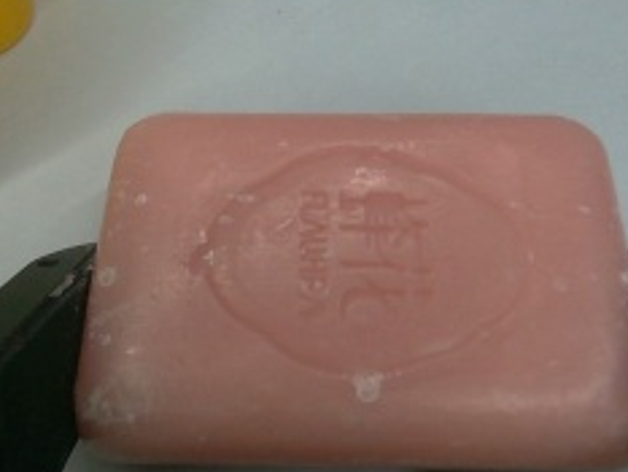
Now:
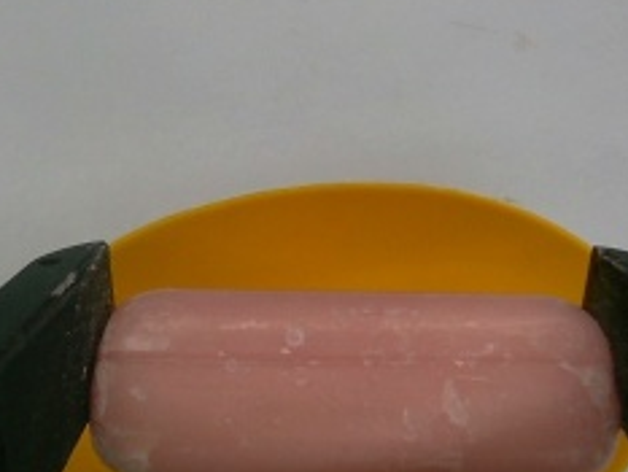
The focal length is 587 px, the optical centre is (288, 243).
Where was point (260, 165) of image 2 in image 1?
out of view
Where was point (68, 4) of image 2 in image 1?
out of view
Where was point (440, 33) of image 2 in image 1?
out of view
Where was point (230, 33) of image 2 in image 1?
out of view
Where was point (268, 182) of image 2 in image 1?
out of view
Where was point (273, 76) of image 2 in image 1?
out of view
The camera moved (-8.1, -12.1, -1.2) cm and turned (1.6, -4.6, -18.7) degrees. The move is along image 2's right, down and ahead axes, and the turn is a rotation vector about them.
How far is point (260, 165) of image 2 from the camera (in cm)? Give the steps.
Same point in image 1: out of view, so can't triangulate
Estimated depth ~ 19.1 cm
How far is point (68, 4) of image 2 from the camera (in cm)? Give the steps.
Same point in image 1: out of view, so can't triangulate
Estimated depth ~ 21.9 cm
